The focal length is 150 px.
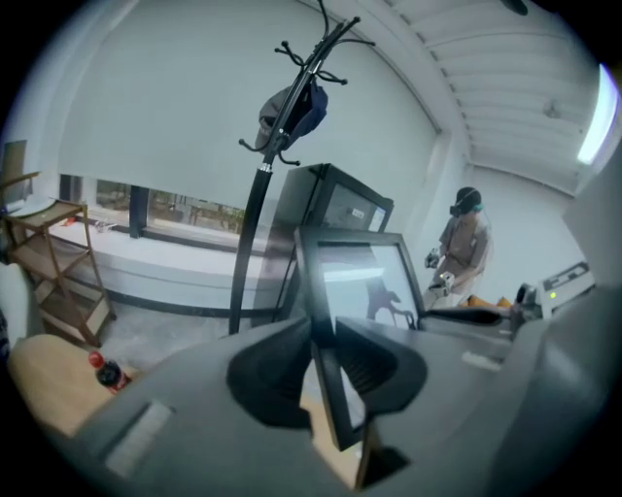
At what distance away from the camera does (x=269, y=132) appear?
0.40m

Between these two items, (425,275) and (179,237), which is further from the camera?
(425,275)

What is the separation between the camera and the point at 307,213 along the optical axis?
44.0 centimetres

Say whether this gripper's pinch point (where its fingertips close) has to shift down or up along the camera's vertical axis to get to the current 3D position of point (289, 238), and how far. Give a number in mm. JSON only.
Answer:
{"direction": "up", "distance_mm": 75}

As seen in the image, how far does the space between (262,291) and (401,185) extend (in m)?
1.57

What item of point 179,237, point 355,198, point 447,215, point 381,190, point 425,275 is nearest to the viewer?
point 355,198

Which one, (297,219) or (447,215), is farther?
(447,215)

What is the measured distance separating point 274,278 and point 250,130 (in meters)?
0.81

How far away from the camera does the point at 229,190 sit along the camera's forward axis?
0.76 m

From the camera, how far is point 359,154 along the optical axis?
99.8 centimetres

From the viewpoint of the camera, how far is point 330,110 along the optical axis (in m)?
0.78

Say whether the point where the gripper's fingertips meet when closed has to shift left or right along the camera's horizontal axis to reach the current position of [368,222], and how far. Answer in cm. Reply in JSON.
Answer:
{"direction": "right", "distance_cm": 19.8}

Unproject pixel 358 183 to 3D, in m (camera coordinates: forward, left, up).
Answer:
(0.460, -0.140, 0.202)

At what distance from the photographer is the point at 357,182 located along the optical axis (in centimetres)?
45.7

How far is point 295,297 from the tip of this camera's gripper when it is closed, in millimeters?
438

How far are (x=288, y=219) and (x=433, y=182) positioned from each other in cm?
184.2

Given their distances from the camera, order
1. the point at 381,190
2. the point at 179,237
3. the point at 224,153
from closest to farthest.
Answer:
the point at 224,153 < the point at 179,237 < the point at 381,190

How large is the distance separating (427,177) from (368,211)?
5.395ft

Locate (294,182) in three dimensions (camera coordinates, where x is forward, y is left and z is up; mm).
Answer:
(568, 86, 255)

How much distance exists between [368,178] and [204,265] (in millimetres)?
1337

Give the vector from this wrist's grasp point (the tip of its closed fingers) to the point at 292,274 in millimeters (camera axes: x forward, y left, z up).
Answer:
(361, 86, -45)

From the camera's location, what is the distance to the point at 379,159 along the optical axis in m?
1.09

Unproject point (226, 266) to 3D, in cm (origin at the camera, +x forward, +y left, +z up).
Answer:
(81.5, 54.6, -13.6)

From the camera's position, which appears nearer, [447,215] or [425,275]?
[447,215]

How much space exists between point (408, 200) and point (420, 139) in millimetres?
716

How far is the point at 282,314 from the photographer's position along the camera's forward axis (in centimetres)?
51.4

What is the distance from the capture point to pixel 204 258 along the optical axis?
2.574ft
